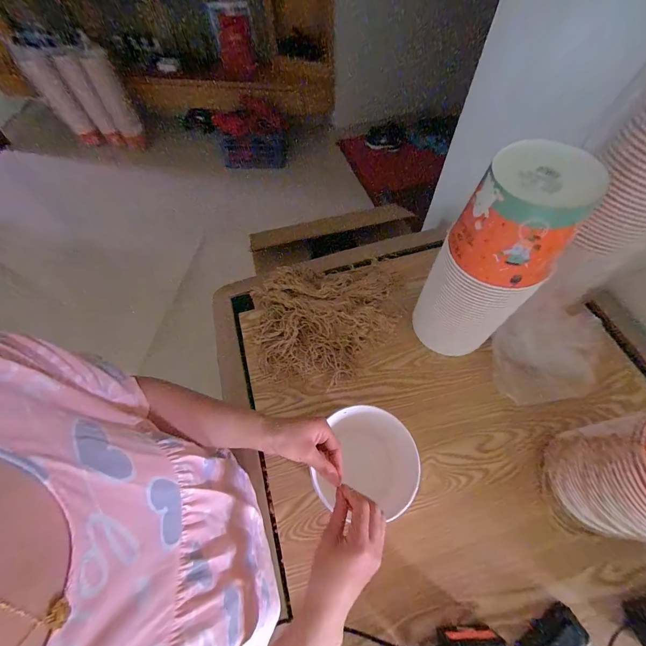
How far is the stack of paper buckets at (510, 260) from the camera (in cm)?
50.4
